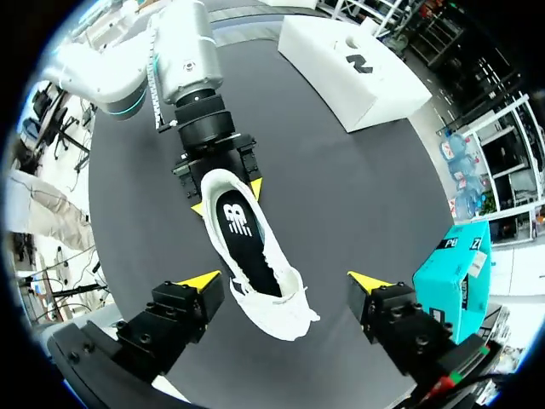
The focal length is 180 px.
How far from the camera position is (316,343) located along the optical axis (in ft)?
0.954

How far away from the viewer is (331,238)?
0.332 meters

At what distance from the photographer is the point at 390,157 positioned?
1.290 ft

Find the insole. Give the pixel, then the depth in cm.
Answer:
[242,230], 27.0 cm

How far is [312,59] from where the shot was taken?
0.321 meters

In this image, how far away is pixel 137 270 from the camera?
255 mm

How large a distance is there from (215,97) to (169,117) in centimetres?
23.4

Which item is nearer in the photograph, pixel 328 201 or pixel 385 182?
pixel 328 201

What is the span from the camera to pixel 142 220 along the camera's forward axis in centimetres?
27.5

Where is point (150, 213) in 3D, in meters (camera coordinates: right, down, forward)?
(-0.267, 0.007, 0.280)

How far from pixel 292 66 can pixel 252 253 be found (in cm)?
50.4

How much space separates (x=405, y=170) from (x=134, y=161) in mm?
676

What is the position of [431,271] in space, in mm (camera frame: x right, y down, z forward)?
(360, 152, 312)

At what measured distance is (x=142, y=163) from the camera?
29.1 cm

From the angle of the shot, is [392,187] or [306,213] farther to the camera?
[392,187]

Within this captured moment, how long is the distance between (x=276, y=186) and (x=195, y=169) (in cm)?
16.0

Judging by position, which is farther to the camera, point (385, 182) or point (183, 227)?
point (385, 182)

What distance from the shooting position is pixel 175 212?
11.45 inches
